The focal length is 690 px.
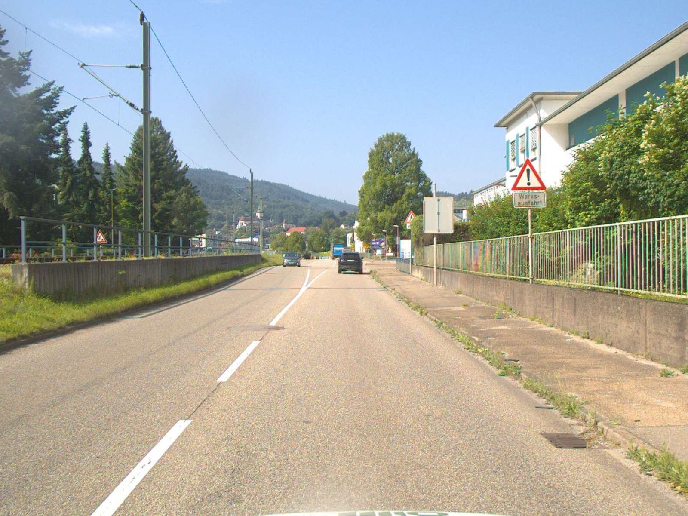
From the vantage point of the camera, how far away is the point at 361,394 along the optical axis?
777 centimetres

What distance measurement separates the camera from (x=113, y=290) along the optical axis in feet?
68.8

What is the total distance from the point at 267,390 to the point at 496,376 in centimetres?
305

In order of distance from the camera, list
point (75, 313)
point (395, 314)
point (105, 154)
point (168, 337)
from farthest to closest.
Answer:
point (105, 154)
point (395, 314)
point (75, 313)
point (168, 337)

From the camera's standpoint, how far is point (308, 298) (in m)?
24.1

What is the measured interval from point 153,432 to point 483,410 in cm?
322

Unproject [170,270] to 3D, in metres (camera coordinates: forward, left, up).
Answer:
(28.71, 7.13, -0.48)

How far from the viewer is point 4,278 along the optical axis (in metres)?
15.2

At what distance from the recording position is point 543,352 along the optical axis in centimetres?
1045

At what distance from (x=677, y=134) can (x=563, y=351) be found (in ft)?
12.5

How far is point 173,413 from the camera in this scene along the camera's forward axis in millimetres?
6784

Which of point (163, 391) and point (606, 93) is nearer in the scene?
point (163, 391)

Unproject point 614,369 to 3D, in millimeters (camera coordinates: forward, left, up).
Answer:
(8804, -3447, -1353)

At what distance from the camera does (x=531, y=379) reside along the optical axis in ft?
27.3

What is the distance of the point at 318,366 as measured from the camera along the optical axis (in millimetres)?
9823

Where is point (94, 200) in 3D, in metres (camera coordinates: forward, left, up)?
(79.63, 28.40, 6.30)

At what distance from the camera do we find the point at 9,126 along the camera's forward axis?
5557 centimetres

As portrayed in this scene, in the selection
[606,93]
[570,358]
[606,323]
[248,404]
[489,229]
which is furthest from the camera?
[606,93]

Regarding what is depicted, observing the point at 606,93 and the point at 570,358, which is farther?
the point at 606,93

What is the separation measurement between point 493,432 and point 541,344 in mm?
5612

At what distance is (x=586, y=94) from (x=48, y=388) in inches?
908

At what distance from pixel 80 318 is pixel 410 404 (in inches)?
366
